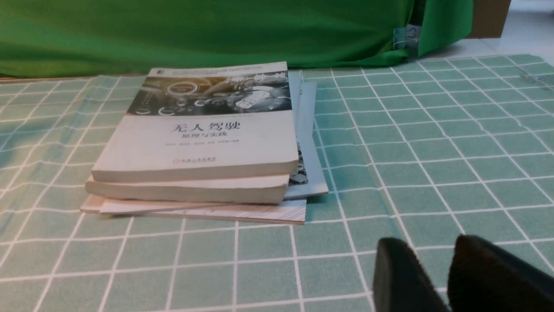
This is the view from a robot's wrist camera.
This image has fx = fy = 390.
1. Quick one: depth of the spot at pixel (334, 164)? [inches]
It's roughly 17.1 in from the lens.
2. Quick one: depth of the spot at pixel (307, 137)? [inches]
It's roughly 17.9 in from the lens.
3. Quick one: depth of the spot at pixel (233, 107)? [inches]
It's roughly 17.1 in from the lens.
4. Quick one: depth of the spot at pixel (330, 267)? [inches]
It's roughly 12.4 in from the lens.
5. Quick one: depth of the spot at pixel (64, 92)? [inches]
It's roughly 24.1 in from the lens.
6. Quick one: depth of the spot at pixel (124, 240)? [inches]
It's roughly 13.8 in from the lens.
